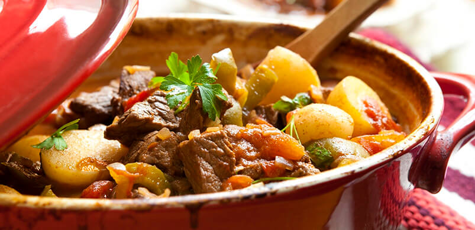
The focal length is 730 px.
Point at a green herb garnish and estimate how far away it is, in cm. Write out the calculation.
Location: (188, 83)
Opposite edges: (155, 77), (227, 100)
Span in the image = √((227 − 155)² + (100 − 77)²) = 76 px
Actual span ≈ 4.2 cm
Distance = focal length × actual span / span in the image = 730 × 4.2 / 76 = 40.3 cm
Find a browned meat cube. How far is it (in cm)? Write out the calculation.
Location: (142, 119)
Opposite edges: (105, 137), (169, 107)
Span in the image = √((169 − 105)² + (137 − 107)²) = 71 px
Actual span ≈ 3.9 cm
Distance = focal length × actual span / span in the image = 730 × 3.9 / 71 = 40.1 cm
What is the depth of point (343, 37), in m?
0.530
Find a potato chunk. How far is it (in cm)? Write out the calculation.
Location: (81, 158)
Opposite edges: (43, 169), (124, 146)
Span in the image = √((124 − 43)² + (169 − 146)²) = 84 px
Actual span ≈ 4.7 cm
Distance = focal length × actual span / span in the image = 730 × 4.7 / 84 = 40.8 cm
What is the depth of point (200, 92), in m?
0.395
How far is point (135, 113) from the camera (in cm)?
40.0
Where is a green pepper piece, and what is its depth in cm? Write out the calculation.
Location: (225, 69)
Opposite edges: (220, 51), (231, 94)
Span in the image = √((231 − 220)² + (94 − 51)²) = 44 px
Actual span ≈ 2.7 cm
Distance = focal length × actual span / span in the image = 730 × 2.7 / 44 = 44.8 cm
